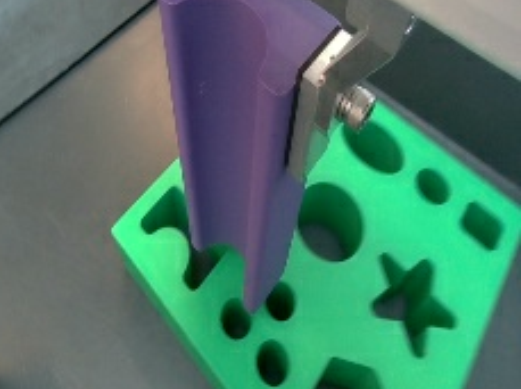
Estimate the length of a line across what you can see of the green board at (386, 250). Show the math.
True size ≈ 23.7 cm
Edges: (211, 378), (483, 180)
Apparent size = √((483 - 211)² + (378 - 180)²) = 336 px
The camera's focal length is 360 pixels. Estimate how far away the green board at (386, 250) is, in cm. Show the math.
Distance from the camera = focal length × true size / apparent size = 360 × 23.7 / 336 = 25.4 cm
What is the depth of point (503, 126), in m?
0.314
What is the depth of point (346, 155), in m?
0.288
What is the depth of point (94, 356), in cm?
26.9
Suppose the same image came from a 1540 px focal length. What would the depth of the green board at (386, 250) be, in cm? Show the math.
Distance from the camera = focal length × true size / apparent size = 1540 × 23.7 / 336 = 108.6 cm
